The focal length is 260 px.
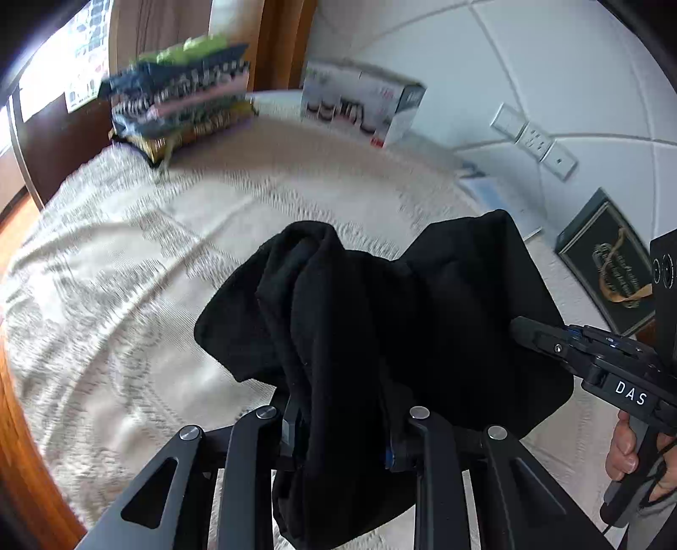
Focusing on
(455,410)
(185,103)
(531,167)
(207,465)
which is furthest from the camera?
(531,167)

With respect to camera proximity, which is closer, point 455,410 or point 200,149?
point 455,410

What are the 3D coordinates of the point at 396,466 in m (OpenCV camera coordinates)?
(0.016, 0.050, 0.064)

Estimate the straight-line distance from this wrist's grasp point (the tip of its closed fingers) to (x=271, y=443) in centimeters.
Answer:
6.6

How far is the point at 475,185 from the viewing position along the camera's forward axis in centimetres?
48.2

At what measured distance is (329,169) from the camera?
40.3cm

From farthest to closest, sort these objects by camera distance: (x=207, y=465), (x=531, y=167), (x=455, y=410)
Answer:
(x=531, y=167) > (x=455, y=410) > (x=207, y=465)

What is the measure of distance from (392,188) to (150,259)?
0.38m

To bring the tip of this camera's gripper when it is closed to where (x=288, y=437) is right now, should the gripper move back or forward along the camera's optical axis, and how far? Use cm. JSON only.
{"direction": "back", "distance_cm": 5.8}

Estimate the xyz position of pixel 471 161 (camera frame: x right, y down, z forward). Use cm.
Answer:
(33.0, -33.9, 55.5)

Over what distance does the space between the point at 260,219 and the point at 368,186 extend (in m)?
0.18

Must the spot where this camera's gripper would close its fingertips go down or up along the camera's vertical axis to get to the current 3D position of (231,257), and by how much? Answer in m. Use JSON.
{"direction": "up", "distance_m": 0.077}

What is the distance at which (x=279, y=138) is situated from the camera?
428 mm

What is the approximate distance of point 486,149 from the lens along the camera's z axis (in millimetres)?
562

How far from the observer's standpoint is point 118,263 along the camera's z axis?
24.4cm

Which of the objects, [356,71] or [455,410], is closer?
[455,410]

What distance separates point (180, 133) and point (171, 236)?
0.17 metres

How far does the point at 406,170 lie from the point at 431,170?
7.0cm

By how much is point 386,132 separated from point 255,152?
0.795ft

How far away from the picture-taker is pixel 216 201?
32.2cm

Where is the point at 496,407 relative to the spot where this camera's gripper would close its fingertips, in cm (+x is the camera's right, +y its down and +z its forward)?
(11.5, 5.0, 2.8)

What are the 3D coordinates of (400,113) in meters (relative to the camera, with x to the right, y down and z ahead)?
(0.106, -0.334, 0.394)

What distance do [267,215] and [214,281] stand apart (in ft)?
0.38

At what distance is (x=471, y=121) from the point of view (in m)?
0.54

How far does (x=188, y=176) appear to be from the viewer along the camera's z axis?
33.7 centimetres

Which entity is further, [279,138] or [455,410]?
[279,138]

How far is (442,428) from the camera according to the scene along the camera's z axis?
6.8 centimetres
